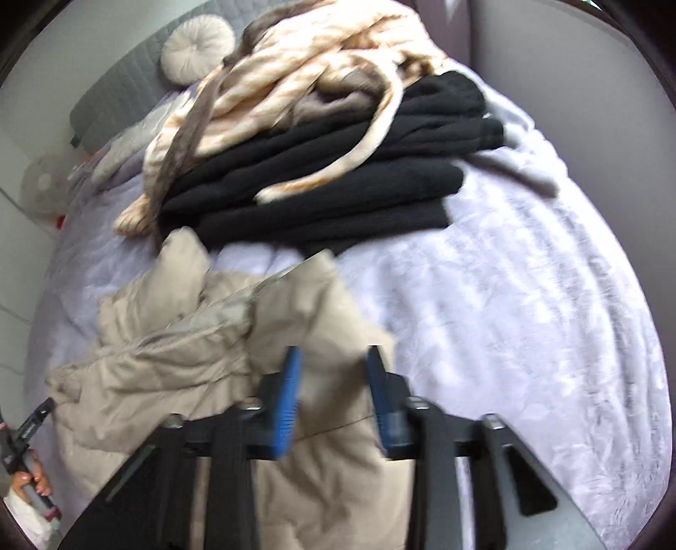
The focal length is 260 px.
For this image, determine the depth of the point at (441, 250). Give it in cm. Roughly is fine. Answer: 24 cm
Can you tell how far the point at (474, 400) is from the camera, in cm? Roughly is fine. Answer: 18 cm
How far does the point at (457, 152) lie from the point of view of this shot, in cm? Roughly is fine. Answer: 24 cm
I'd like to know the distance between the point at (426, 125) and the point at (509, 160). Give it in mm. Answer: 117 mm
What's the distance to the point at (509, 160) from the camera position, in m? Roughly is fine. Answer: 0.23 m
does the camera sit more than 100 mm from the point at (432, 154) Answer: yes
